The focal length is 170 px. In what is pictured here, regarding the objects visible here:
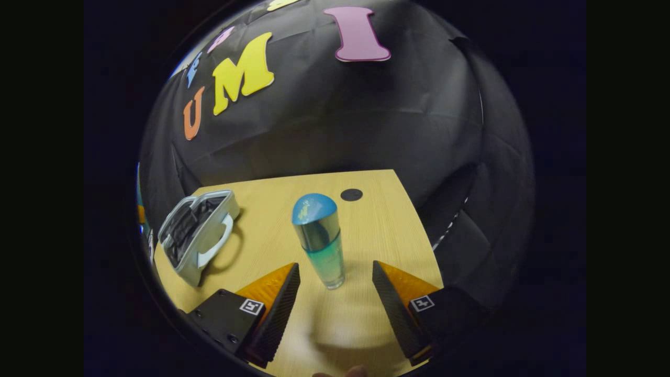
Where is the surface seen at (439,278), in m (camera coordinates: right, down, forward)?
(0.165, 0.128, 0.203)

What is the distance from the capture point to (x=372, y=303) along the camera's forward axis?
196mm

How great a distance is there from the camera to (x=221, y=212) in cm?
33.8

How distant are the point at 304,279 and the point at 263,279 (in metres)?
0.158

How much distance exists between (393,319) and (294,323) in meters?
0.174

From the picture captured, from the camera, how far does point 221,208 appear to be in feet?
1.110

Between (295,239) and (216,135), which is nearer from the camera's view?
(295,239)

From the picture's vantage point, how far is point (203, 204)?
0.399 m

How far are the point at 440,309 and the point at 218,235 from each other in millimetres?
410

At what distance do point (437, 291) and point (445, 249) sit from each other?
84.1 cm

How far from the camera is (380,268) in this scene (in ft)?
0.427

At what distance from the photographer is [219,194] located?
407mm

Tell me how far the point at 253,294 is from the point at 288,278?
34mm

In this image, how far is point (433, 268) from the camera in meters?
0.223

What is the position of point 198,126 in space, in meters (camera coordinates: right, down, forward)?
(-0.586, -0.385, 0.504)

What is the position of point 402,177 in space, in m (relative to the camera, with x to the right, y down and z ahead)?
(0.272, -0.119, 0.613)

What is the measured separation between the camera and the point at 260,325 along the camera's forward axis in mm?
57

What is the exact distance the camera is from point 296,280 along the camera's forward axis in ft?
0.423

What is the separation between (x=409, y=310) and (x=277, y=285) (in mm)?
86
